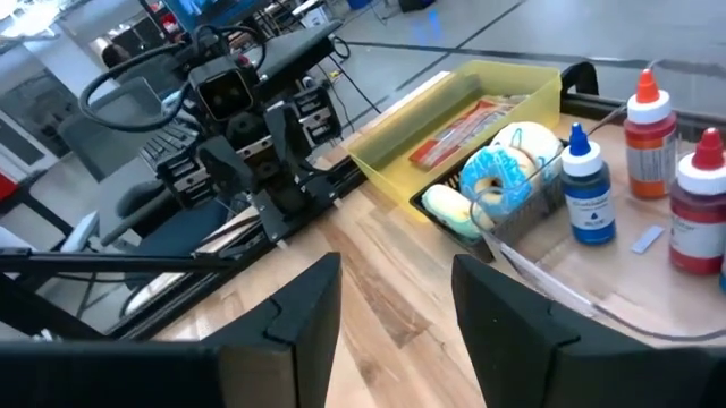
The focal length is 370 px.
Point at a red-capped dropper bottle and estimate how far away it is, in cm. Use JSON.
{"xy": [699, 186], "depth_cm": 23.5}
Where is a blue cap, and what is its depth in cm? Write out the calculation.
Position in the image: (579, 136)
Edges: (580, 124), (580, 155)
Apparent size = 155 - 124 = 31 px
Real size: about 2.5 cm
Depth = focal length * real size / apparent size = 370 * 2.5 / 31 = 29.8 cm
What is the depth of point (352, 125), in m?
2.934
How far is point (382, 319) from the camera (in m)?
0.390
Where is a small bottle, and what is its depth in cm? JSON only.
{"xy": [585, 173], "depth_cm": 29.2}
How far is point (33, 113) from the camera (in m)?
3.690
